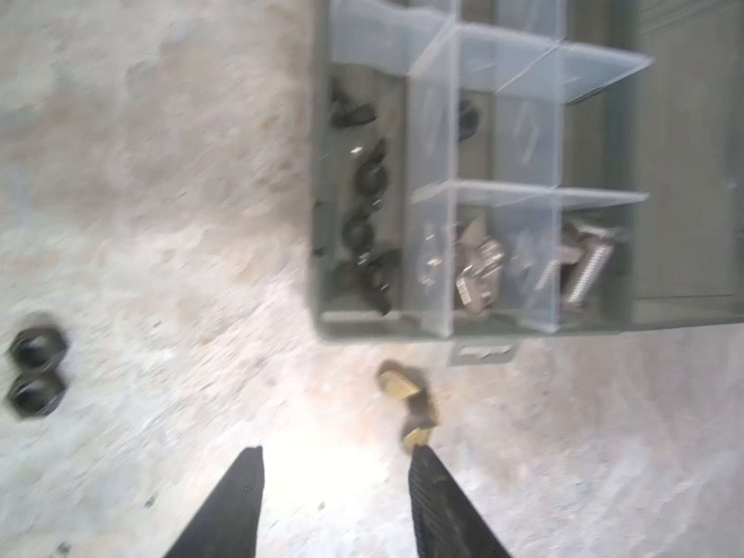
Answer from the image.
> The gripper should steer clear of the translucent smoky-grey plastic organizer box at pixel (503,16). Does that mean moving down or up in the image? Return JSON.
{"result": "down"}
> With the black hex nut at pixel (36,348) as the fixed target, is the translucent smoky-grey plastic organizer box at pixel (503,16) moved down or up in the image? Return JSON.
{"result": "down"}
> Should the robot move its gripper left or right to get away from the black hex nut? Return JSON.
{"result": "right"}
